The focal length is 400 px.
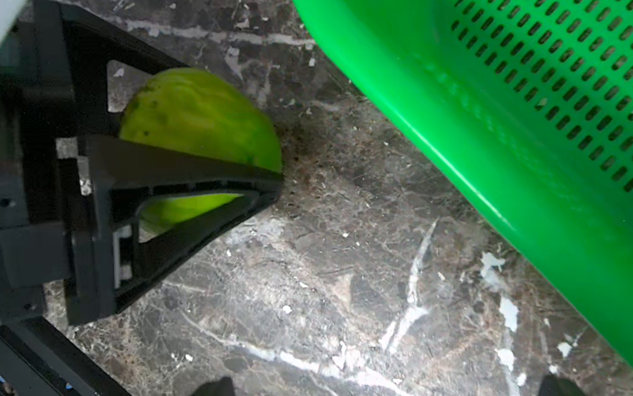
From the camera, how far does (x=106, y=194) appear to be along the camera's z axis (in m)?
0.135

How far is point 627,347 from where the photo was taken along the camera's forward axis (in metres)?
0.093

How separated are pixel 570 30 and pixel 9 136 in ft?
0.750

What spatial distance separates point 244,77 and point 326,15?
0.445 feet

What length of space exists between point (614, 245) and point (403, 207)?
0.384ft

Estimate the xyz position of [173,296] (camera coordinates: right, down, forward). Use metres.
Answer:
(-0.085, 0.055, 0.269)

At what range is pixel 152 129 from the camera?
0.578 feet

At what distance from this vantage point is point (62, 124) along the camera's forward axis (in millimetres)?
160

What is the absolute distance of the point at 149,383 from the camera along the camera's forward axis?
0.274 metres

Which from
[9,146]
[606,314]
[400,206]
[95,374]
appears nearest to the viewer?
[606,314]

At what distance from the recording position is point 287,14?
0.795 feet

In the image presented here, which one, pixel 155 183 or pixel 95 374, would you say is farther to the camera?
pixel 95 374

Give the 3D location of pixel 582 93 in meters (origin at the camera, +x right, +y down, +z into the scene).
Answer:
(0.127, -0.046, 0.171)

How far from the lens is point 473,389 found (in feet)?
0.635

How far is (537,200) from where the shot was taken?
102mm

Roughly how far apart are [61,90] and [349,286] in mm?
150

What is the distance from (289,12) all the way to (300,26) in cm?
1.1

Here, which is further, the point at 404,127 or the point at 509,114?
the point at 509,114

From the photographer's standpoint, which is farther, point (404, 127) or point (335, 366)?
point (335, 366)

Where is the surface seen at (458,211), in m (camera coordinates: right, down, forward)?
(0.074, 0.006, 0.198)

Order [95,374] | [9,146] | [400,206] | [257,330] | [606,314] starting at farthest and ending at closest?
[95,374] → [257,330] → [400,206] → [9,146] → [606,314]

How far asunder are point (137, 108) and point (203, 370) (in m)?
0.152

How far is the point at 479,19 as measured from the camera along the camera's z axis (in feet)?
0.630
